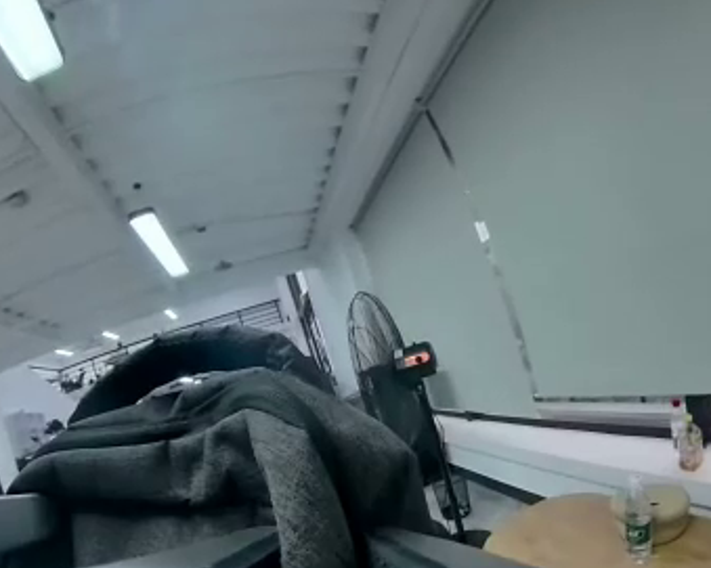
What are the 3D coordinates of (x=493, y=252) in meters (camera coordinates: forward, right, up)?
(2.058, 0.890, 0.225)

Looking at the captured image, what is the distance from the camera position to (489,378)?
225.9 centimetres

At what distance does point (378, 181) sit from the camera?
3.27 metres

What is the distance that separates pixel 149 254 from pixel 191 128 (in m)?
1.82

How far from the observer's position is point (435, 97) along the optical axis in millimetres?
2236

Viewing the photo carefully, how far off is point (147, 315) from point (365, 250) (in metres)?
3.12

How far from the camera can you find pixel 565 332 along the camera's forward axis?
161.8 cm

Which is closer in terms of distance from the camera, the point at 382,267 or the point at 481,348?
the point at 481,348

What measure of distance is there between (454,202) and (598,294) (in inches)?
46.89

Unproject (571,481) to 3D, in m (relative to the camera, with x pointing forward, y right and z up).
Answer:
(1.365, 1.222, -0.989)

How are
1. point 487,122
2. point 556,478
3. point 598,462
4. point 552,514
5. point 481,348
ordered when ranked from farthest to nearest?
point 481,348
point 487,122
point 556,478
point 598,462
point 552,514

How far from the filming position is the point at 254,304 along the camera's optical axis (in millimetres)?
6004

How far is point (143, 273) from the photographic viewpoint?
144.14 inches

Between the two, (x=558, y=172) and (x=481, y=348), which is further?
(x=481, y=348)

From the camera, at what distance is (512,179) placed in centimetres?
180.5

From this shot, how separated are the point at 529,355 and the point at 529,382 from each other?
18.7 cm

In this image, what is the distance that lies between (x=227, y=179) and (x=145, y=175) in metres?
0.76

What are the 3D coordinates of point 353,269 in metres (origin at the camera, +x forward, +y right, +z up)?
(3.949, -0.023, 0.181)

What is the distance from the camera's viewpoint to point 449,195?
234.8cm

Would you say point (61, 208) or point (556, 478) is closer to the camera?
point (556, 478)

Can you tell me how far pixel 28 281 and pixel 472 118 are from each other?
442.2cm

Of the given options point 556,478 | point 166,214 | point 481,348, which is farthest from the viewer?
point 166,214

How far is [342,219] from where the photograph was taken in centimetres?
394.8
